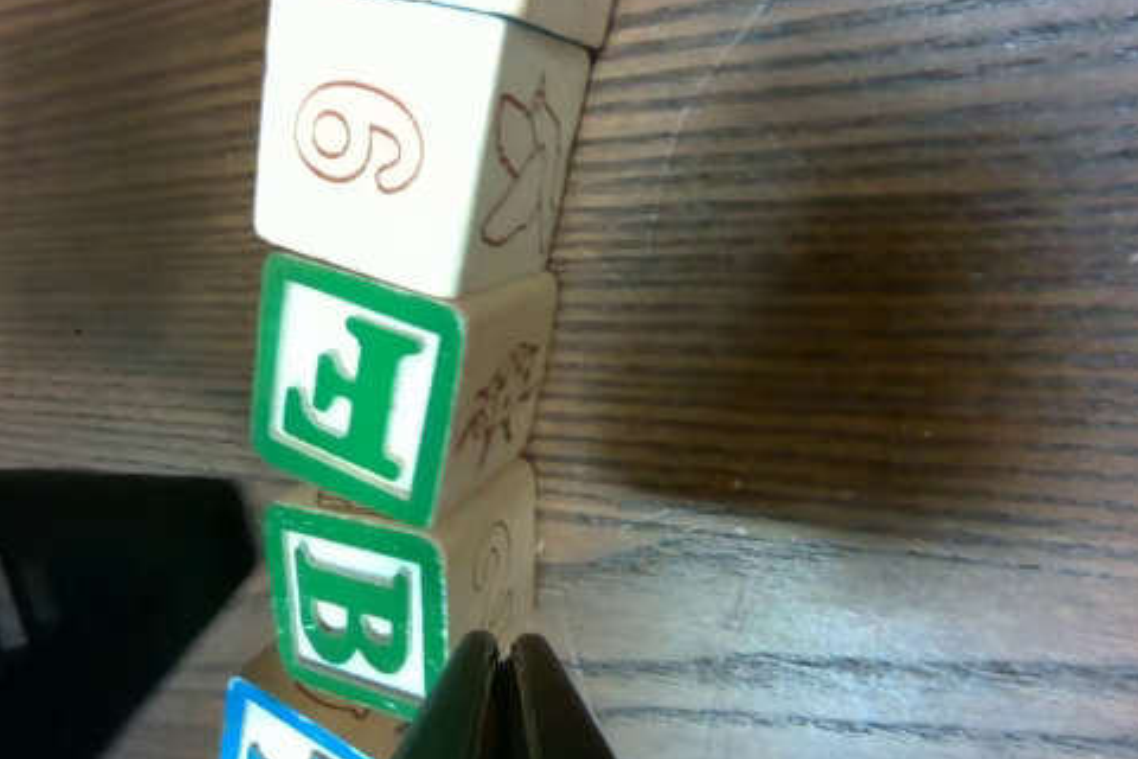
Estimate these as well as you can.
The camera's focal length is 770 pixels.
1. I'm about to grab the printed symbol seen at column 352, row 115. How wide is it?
Roughly 0.4 inches
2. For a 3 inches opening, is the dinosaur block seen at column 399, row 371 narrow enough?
Yes
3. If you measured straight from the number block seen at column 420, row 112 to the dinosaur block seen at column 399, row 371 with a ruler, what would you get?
Roughly 1.2 inches
